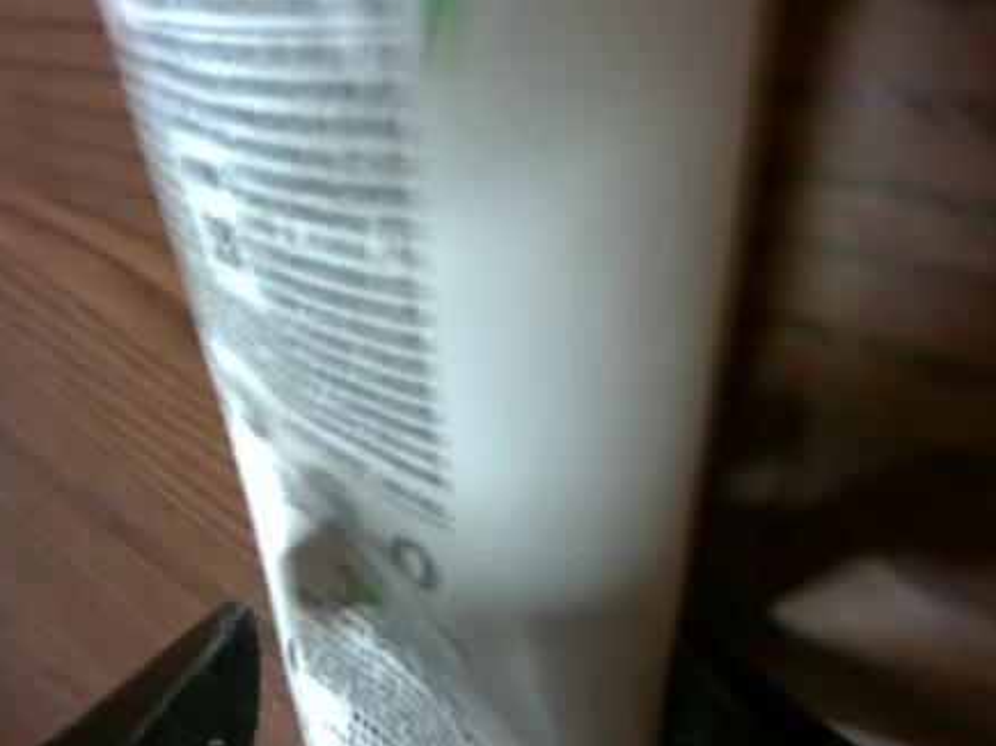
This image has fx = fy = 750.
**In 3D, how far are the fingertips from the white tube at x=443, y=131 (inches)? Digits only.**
2.5

